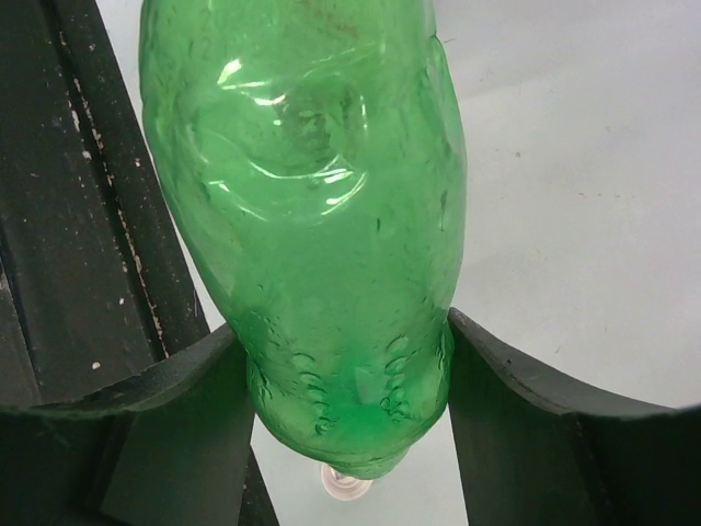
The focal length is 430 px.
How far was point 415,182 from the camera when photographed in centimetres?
7.1

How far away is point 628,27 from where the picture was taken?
362 millimetres

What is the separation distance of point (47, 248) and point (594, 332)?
1.166 ft

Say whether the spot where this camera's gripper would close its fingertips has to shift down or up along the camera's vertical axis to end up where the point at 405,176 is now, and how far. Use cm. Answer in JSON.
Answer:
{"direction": "up", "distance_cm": 3.1}

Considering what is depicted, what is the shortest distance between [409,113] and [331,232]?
0.074ft

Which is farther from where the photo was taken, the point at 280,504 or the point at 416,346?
the point at 280,504

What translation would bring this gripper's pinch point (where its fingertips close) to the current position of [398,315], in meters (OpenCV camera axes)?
(0.009, -0.007, -0.067)

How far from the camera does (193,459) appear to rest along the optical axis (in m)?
0.082

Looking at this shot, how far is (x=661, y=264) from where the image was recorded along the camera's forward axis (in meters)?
0.318

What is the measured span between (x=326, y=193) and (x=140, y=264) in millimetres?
232

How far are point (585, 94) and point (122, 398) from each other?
1.257 feet

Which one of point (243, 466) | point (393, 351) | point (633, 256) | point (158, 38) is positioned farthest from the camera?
point (633, 256)

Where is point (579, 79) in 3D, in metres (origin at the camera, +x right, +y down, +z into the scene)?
(0.181, -0.150, 0.341)

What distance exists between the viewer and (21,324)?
0.236m

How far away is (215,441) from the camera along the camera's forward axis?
9.4cm

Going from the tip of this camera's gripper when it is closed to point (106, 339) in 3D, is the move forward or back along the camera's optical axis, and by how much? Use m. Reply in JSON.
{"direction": "forward", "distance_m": 0.094}

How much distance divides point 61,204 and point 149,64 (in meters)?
0.239

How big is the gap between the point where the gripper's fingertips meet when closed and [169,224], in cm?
17.2

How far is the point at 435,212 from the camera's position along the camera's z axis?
0.076 metres

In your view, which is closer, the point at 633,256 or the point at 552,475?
the point at 552,475

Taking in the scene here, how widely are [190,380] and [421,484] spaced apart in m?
0.218

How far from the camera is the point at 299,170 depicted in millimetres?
65

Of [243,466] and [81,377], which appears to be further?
[81,377]

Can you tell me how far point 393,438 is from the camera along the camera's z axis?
107 mm

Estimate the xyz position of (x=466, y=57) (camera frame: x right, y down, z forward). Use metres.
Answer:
(0.085, -0.160, 0.328)

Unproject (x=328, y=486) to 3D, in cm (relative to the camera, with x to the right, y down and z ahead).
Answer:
(-1.6, 12.6, 24.4)

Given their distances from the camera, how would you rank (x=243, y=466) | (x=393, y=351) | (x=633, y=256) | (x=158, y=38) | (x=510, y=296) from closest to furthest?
(x=158, y=38) < (x=393, y=351) < (x=243, y=466) < (x=510, y=296) < (x=633, y=256)
